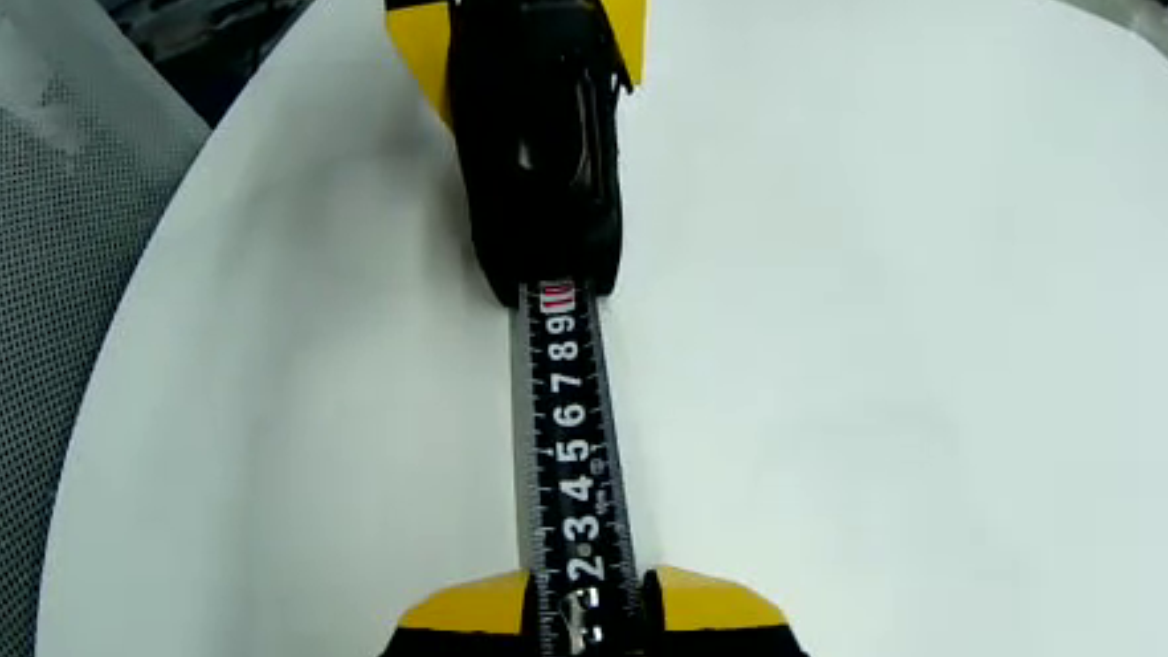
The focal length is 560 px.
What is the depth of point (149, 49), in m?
1.16
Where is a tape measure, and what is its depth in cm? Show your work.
Location: (573, 509)
Endpoints: (521, 480), (618, 466)
Apparent size = sqrt((618 - 521)^2 + (480 - 466)^2) = 98 px
Real size ≈ 2.4 cm
Distance from the camera = focal length * real size / apparent size = 560 * 2.4 / 98 = 13.7 cm
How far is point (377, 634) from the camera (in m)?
0.12
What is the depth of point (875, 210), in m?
0.21
